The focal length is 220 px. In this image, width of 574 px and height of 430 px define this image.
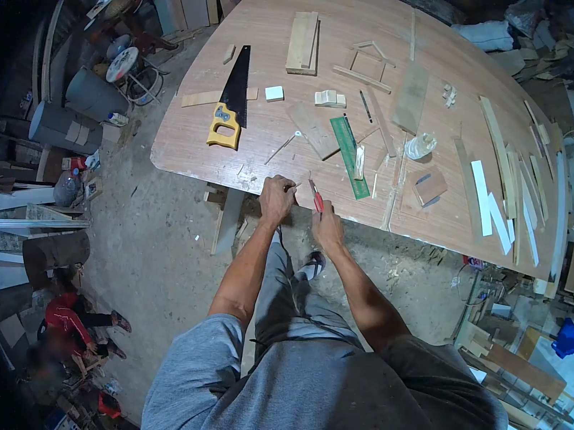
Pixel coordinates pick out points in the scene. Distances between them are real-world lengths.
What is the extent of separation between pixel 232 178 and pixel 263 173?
3.56 inches

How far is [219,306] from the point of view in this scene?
335mm

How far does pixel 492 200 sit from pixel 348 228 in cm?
86.4

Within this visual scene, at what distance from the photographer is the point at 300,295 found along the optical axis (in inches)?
42.90

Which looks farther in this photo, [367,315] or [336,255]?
[336,255]

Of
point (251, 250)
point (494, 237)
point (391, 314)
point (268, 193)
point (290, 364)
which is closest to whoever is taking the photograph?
point (290, 364)

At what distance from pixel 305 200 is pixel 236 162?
0.224 metres

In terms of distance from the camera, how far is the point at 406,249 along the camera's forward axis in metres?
1.356

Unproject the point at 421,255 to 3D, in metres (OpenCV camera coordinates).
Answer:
(0.952, 0.286, 1.350)

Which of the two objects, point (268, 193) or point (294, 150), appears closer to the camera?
point (268, 193)

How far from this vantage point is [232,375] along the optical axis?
0.236 metres

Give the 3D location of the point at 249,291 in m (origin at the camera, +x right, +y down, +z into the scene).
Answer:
(-0.072, 0.139, 0.385)

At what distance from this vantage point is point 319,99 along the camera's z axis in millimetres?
593

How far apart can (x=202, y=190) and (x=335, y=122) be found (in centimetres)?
104.9

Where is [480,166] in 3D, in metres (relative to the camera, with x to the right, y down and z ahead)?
(0.698, -0.192, 0.564)

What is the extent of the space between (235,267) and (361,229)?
108.4cm

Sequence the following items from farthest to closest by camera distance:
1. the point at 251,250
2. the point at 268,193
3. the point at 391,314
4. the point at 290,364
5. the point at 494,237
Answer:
the point at 494,237 > the point at 268,193 > the point at 251,250 > the point at 391,314 > the point at 290,364

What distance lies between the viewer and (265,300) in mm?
741

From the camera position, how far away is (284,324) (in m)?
0.587

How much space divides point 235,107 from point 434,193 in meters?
0.682

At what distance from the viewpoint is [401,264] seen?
1360mm

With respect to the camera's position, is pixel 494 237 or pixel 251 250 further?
pixel 494 237

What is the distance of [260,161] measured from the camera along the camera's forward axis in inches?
24.02
